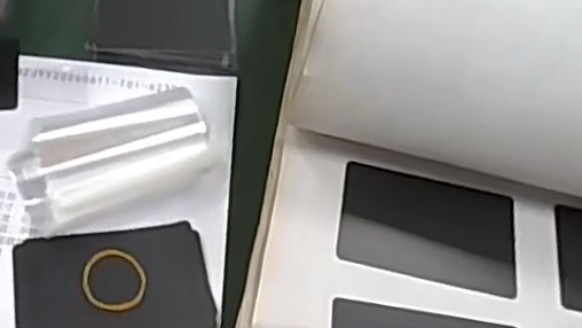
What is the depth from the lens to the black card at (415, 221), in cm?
36.7
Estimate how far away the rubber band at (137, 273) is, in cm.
37.7
